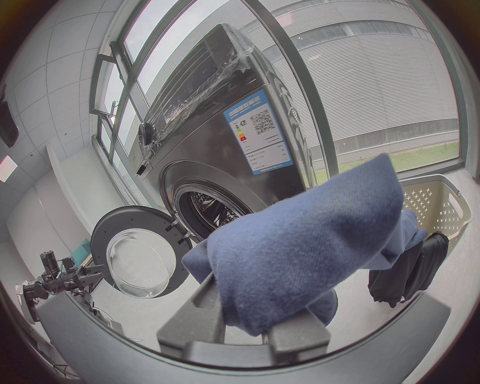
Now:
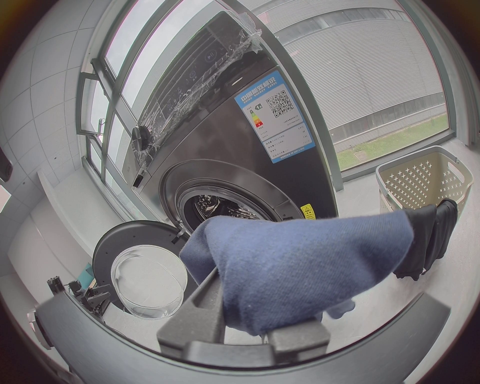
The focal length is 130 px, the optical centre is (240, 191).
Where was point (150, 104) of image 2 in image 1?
[155, 105]
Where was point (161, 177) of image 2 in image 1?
[161, 170]
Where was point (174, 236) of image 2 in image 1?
[169, 224]
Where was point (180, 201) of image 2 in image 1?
[176, 193]
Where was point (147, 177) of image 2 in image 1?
[149, 168]
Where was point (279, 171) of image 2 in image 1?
[259, 182]
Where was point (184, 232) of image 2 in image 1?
[178, 222]
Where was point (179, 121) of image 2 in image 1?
[178, 125]
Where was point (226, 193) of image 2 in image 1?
[215, 194]
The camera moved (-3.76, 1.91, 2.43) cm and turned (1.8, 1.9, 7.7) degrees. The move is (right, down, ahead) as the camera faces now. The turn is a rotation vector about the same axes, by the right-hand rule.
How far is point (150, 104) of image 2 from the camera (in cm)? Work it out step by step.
Match in image 1: (155, 105)
Lens distortion: too large to triangulate
Depth ≈ 19.5 cm
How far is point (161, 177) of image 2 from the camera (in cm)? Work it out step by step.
Match in image 1: (161, 170)
Lens distortion: too large to triangulate
Depth ≈ 31.3 cm
